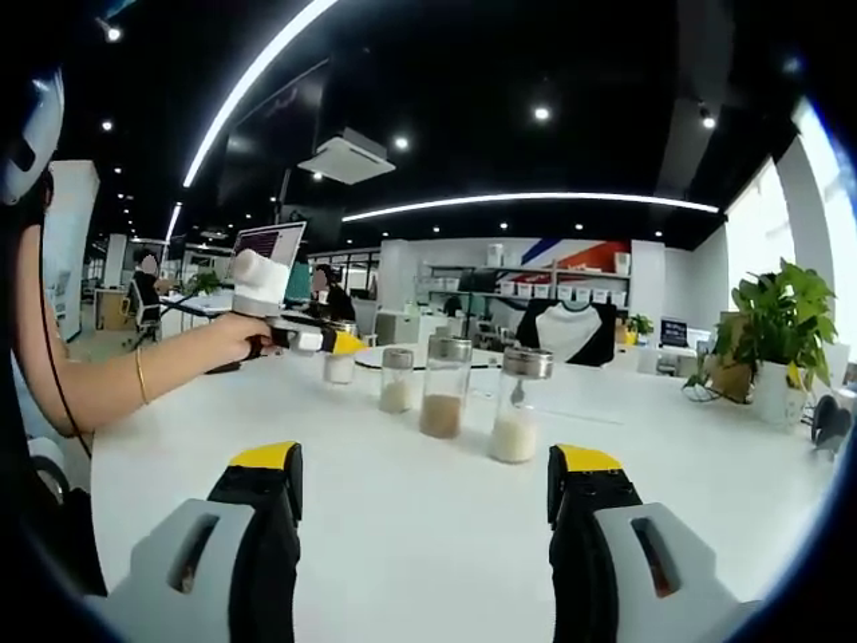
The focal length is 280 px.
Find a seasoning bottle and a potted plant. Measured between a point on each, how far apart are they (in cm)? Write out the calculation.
Seasoning bottle: pixel (450, 354), depth ≈ 32.4 cm
Potted plant: pixel (638, 327), depth ≈ 238.2 cm
Offset in the image plane ≈ 224.6 cm
Depth offset = 238.2 - 32.4 = 205.8 cm
Distance = √(offset in the image plane² + depth offset²) = √(224.6² + 205.8²) = 304.6 cm
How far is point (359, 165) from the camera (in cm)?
297.3
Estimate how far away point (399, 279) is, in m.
5.738
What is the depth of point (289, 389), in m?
0.429
